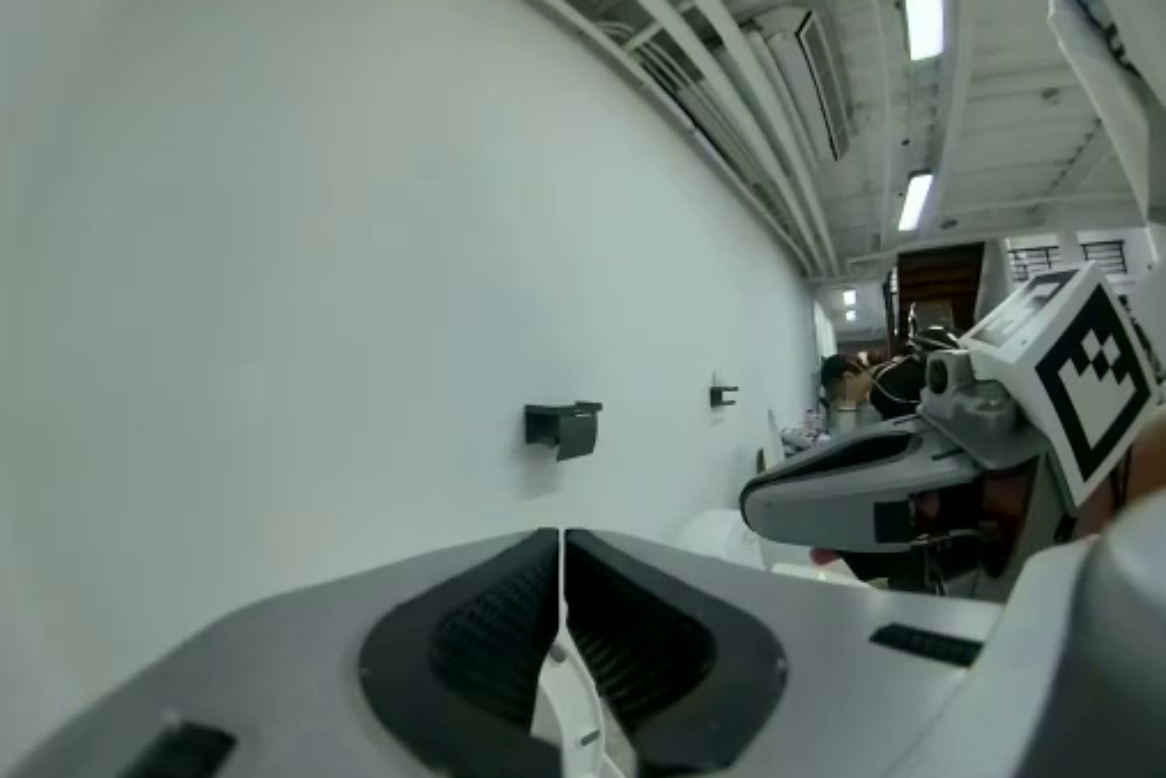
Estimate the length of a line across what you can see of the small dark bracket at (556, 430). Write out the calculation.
Real size ≈ 17.4 cm
Opposite edges: (525, 430), (596, 430)
Size in the image = 596 − 525 = 71 px
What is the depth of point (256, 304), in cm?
47.2
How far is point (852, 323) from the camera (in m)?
5.005
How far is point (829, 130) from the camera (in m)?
1.530
